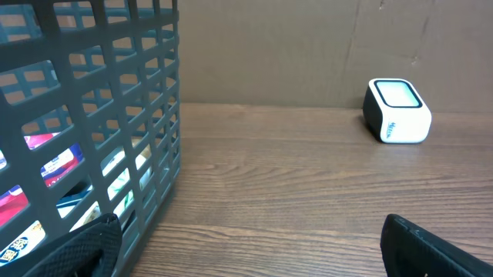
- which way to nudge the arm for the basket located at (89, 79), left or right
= left
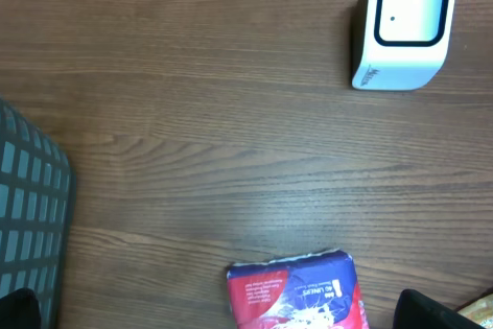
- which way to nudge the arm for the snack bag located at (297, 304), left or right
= right
